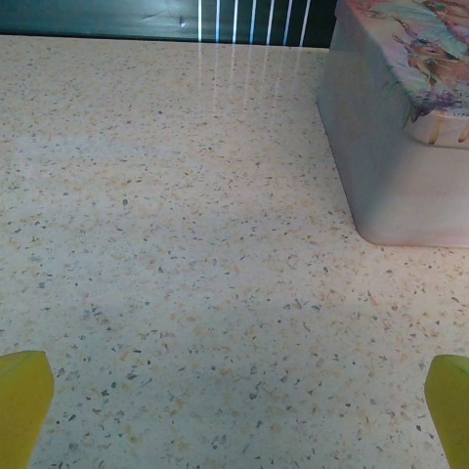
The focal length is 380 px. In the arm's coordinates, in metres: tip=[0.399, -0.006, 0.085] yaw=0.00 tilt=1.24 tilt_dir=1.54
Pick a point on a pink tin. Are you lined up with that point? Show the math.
Pink tin: pixel (431, 100)
Spot straight below the gripper: (222, 454)
Error right in the image ~ 0.086 m
Error up in the image ~ 0.123 m
Image right, in the arm's axes = (cos(yaw), sin(yaw)) = (cos(0.00), sin(0.00)) = (1.000, 0.000)
Image up, in the arm's axes = (-sin(yaw), cos(yaw)) = (0.000, 1.000)
Move = error right * image right + error up * image up = 0.086 * (1.000, 0.000) + 0.123 * (0.000, 1.000) = (0.086, 0.123) m
New position = tip + move = (0.399, -0.006) + (0.086, 0.123) = (0.485, 0.117) m
Length of the move = sqrt(0.086**2 + 0.123**2) = 0.150 m
Lined up (within 0.02 m)? 0.150 >= 0.02, so no
